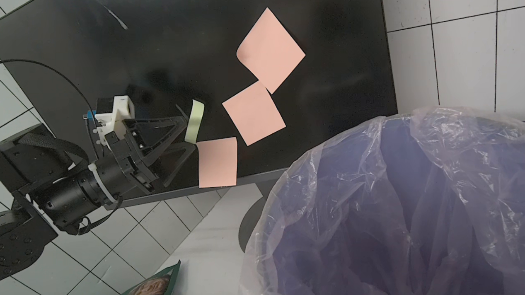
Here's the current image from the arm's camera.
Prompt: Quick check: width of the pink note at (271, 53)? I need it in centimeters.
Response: 7.5

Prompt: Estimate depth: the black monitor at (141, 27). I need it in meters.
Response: 0.408

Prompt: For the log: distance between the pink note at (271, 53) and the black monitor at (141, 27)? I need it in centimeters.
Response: 19.7

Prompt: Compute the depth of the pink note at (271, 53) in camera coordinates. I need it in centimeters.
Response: 38.8

